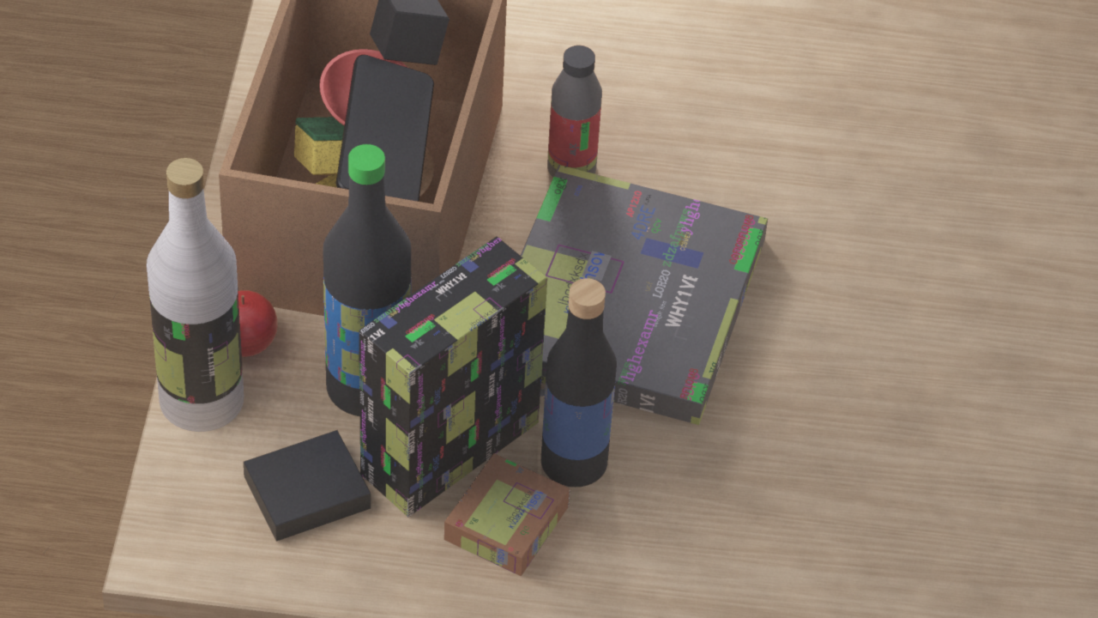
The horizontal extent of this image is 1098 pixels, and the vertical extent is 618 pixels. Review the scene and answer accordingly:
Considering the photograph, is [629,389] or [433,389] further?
[629,389]

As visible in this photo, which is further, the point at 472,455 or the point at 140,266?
the point at 140,266

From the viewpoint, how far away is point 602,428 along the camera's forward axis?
2638 millimetres

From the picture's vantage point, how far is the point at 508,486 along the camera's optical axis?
104.38 inches

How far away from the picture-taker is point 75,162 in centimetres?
385.4

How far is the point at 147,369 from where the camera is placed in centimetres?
364.3

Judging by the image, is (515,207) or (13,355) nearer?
(515,207)

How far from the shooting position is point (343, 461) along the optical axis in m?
2.667

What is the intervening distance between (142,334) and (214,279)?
1.128m

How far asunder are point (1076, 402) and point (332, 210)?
0.700 meters

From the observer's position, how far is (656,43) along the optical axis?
3.051 m

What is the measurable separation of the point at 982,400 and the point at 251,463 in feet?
2.188

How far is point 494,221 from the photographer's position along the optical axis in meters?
2.887

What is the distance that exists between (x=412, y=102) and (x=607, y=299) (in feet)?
0.837

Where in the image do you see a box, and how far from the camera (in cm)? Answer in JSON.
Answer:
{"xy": [307, 485], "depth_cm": 264.8}

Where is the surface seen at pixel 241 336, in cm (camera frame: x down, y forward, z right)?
(2.4, 273.0, -27.6)

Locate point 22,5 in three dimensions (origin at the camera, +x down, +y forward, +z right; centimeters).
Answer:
(-40.2, 403.1, -69.8)

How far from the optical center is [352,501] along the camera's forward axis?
104.06 inches
